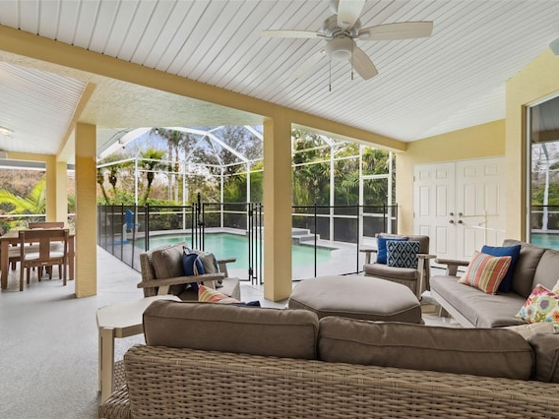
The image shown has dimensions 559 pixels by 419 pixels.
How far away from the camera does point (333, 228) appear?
925cm

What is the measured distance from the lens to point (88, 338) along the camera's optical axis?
2857 millimetres

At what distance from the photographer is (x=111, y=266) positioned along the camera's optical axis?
6.26 m

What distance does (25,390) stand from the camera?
6.81ft

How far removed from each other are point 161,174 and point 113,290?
7782 millimetres

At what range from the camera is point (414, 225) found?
6.44 meters

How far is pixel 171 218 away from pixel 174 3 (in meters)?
9.92

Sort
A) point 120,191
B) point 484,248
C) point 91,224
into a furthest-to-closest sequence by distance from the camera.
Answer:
point 120,191 → point 91,224 → point 484,248

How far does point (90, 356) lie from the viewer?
2525 millimetres

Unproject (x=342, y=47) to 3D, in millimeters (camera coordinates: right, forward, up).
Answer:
(439, 2084, 1116)

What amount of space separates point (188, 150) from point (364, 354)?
1230cm

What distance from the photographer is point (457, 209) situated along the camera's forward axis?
5.73 meters

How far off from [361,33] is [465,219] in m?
4.84

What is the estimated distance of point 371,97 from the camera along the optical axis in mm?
4081

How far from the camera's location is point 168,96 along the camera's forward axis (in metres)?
3.26

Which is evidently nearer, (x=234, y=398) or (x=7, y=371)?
(x=234, y=398)

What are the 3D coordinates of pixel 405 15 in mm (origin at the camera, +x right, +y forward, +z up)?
(1063, 2523, 1631)

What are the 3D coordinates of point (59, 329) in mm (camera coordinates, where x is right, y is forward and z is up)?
(-2181, 3082, -1187)

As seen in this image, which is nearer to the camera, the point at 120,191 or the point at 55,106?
the point at 55,106

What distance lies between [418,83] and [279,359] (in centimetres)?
389

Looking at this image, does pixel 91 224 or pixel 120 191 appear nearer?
pixel 91 224

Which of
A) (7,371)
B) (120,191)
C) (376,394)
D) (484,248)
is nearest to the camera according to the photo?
(376,394)

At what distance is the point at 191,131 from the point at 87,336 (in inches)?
350
